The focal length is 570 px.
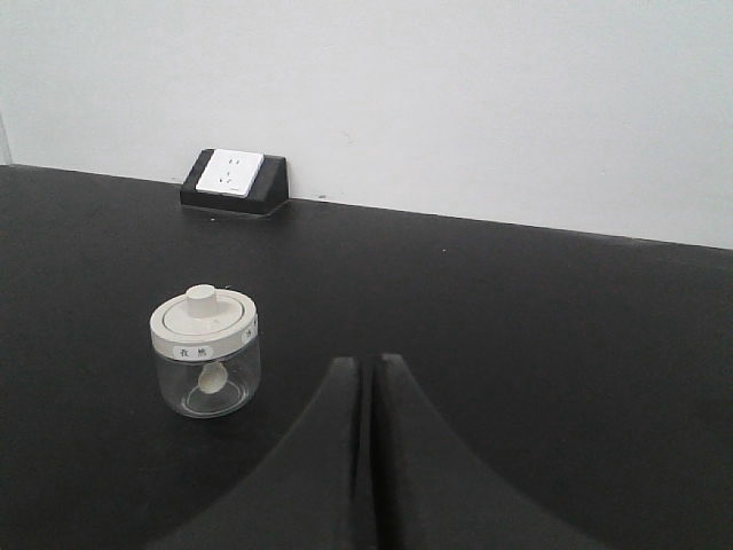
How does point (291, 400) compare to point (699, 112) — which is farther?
point (699, 112)

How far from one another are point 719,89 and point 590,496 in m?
0.555

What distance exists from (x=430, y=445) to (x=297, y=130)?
833 mm

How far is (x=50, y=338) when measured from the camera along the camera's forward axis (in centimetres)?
55.6

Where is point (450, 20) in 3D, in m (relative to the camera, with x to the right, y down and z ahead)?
(0.111, -0.314, 0.746)

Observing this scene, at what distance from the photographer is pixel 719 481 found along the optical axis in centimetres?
40.5

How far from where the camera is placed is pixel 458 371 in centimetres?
51.6

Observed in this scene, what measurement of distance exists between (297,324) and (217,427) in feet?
0.518

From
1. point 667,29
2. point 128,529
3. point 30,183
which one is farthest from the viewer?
point 30,183

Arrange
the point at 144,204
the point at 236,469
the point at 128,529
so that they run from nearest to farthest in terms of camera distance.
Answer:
the point at 128,529
the point at 236,469
the point at 144,204

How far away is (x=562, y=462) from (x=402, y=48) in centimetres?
57.7

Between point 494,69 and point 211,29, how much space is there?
0.423m

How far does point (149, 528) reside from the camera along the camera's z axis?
363 mm

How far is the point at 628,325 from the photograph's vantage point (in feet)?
1.942

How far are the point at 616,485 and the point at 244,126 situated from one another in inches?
28.51

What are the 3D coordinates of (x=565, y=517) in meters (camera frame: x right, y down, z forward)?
(0.132, 0.173, 0.376)

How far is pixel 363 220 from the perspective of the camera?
836 mm

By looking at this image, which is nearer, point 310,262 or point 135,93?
point 310,262

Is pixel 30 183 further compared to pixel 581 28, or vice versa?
pixel 30 183

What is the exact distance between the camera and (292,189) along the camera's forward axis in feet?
3.026

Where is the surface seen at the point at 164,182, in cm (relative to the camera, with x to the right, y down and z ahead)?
(-35.1, -13.0, 97.9)

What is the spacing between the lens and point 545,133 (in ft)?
2.533

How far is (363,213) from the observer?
2.835 feet
